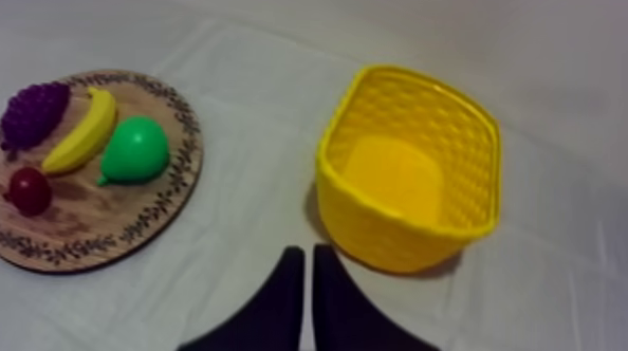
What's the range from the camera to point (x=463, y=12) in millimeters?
The depth is 547 mm.
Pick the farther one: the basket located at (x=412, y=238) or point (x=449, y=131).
Farther: point (x=449, y=131)
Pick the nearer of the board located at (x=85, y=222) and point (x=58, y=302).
Point (x=58, y=302) sits closer.
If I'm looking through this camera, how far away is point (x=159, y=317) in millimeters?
Close to 345 mm.
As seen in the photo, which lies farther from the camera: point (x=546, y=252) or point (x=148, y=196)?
That's point (x=546, y=252).
